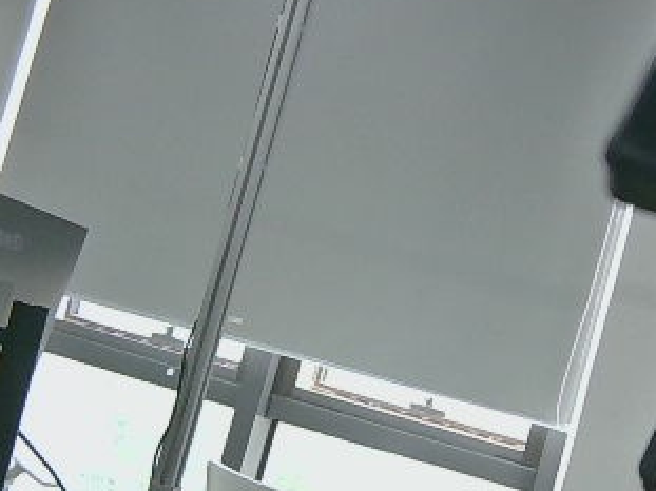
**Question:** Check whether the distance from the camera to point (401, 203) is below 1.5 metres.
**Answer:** no

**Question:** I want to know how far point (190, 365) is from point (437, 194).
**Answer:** around 1.34 metres

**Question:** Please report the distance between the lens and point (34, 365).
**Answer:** around 1.16 metres

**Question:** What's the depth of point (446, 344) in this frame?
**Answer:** around 2.52 metres

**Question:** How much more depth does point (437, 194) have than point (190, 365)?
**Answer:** around 1.22 metres

